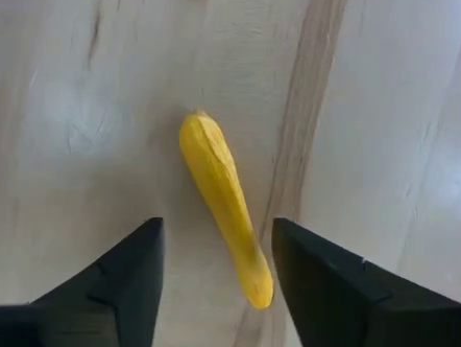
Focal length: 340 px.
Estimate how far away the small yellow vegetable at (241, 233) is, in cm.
11.4
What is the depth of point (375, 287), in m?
0.06
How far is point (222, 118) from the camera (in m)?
0.11
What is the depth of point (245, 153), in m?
0.11
